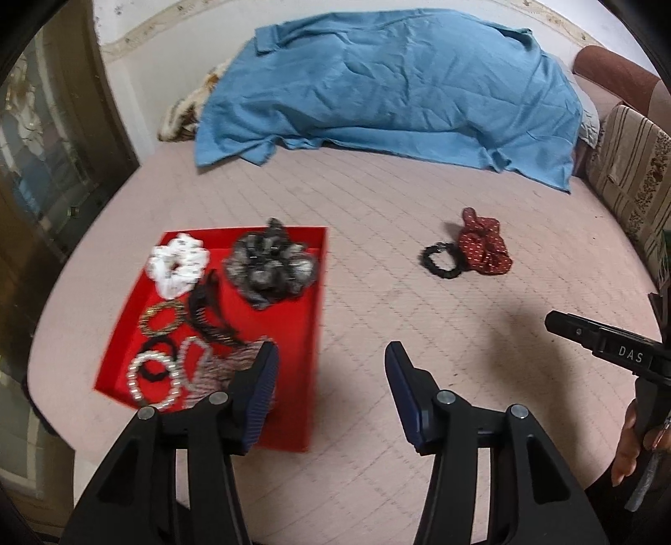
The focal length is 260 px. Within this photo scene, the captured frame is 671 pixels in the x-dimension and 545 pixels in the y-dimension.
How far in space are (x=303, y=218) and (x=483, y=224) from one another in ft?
0.82

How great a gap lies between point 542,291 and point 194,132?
0.84 meters

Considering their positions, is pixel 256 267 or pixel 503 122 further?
pixel 503 122

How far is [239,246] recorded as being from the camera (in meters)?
0.26

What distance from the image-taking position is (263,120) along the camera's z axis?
0.48 metres

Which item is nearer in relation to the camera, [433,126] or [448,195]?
[448,195]

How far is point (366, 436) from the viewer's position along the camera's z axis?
18.6 centimetres

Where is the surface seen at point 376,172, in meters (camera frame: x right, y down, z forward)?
(0.078, -0.195, 0.433)

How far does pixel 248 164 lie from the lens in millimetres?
477

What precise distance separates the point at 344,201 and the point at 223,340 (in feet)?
0.87

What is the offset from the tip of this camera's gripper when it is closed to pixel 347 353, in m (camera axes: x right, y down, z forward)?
(0.013, 0.034, 0.106)

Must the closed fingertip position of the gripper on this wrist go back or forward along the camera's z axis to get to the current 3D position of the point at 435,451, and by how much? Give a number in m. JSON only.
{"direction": "back", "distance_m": 0.069}

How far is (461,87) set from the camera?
1.243ft

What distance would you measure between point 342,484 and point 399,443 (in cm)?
5.9

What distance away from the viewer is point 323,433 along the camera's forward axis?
189mm

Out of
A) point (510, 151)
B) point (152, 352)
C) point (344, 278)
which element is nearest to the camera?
point (152, 352)

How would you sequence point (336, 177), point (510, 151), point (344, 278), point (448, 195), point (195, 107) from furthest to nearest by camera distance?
point (195, 107) → point (510, 151) → point (336, 177) → point (448, 195) → point (344, 278)

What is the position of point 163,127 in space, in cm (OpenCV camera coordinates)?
(-56.0, -50.4, 59.6)

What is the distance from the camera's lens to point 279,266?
246 mm

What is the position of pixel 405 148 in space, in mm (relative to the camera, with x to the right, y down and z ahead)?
(153, -281, 478)

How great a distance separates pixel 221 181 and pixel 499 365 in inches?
21.13

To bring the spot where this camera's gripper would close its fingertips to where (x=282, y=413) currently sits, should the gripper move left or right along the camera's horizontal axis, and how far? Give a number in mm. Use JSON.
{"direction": "left", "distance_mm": 44}

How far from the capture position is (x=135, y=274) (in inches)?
12.24

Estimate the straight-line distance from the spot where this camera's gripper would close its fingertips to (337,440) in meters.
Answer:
0.11

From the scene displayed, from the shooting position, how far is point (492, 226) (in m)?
0.30

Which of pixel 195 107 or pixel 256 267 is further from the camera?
pixel 195 107
